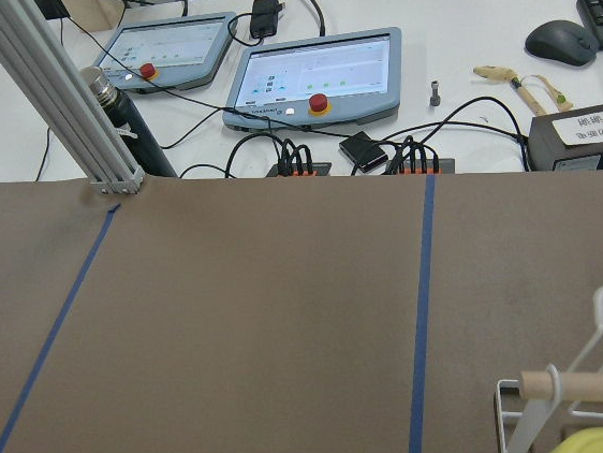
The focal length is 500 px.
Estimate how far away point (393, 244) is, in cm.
52.1
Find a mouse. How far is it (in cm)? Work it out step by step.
Pixel: (562, 41)
Endpoints: (558, 60), (567, 22)
Apparent span = sqrt((567 - 558)^2 + (60 - 22)^2) = 39 px
Physical span: about 6.3 cm
Distance from the camera = focal length * physical span / apparent span = 500 * 6.3 / 39 = 80.8 cm
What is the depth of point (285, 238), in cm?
55.9
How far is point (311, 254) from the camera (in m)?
0.538
